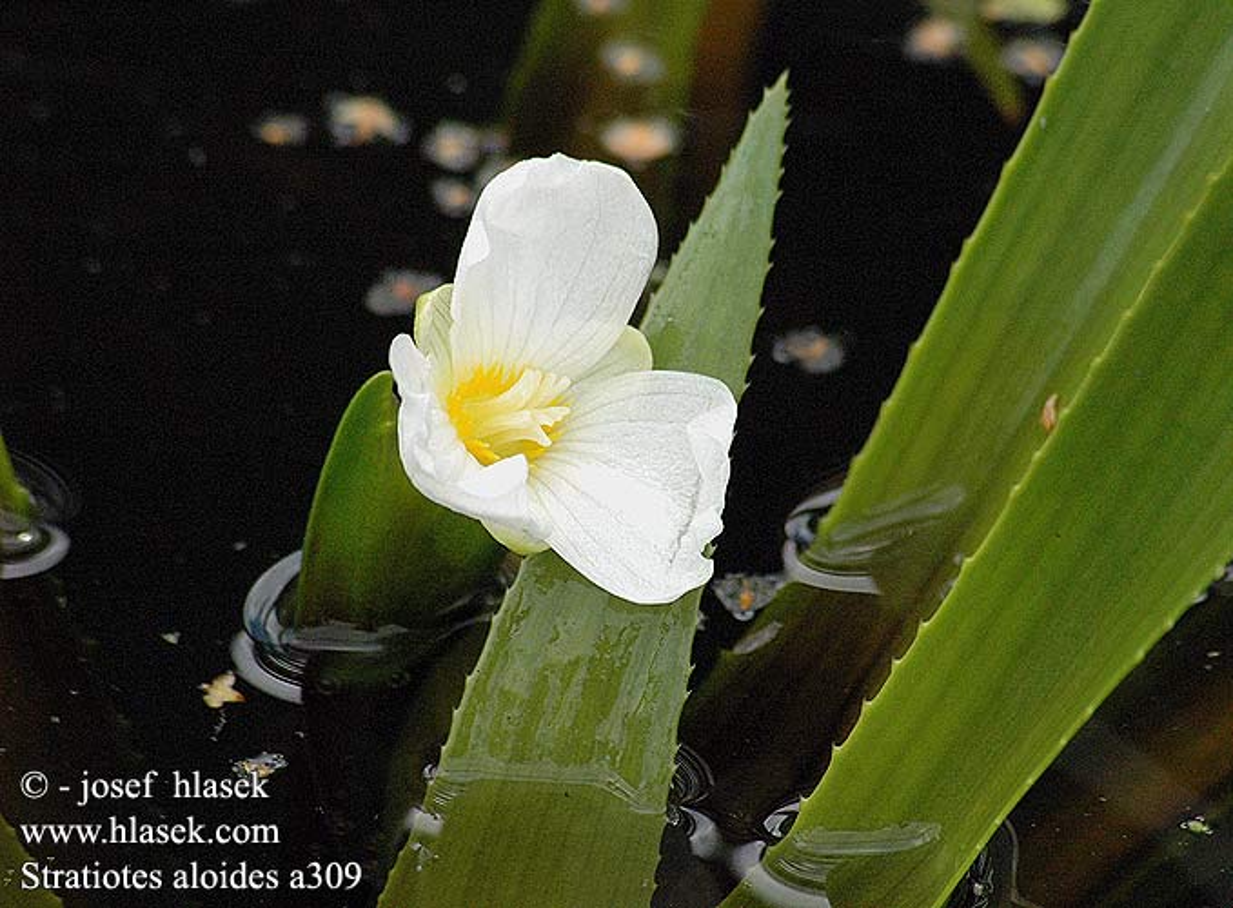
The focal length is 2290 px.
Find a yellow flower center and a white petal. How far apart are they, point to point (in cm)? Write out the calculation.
Yellow flower center: at (507, 411), depth ~ 21.0 cm
White petal: at (638, 482), depth ~ 20.9 cm
Gap across the image ~ 1.4 cm
Depth gap = 21.0 - 20.9 = 0.1 cm
Straight-line distance = sqrt(gap across the image**2 + depth gap**2) = sqrt(1.4**2 + 0.1**2) = 1.4 cm
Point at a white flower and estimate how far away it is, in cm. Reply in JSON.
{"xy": [565, 387], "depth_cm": 21.3}
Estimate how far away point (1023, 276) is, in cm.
23.0
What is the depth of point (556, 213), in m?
0.206
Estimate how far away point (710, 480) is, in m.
0.205
